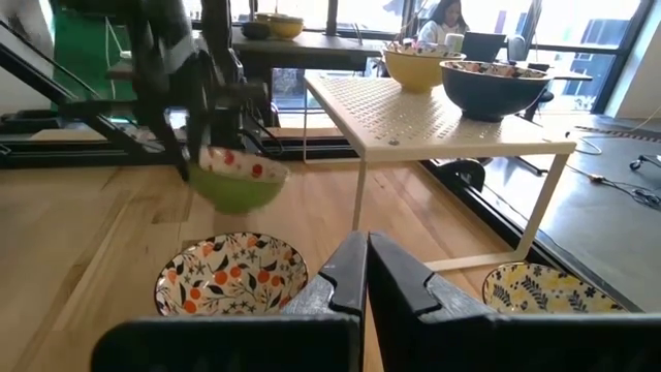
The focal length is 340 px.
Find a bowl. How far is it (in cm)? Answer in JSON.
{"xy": [238, 275], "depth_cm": 32.5}
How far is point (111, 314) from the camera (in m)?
0.298
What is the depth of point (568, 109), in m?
3.923
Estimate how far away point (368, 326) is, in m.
0.310
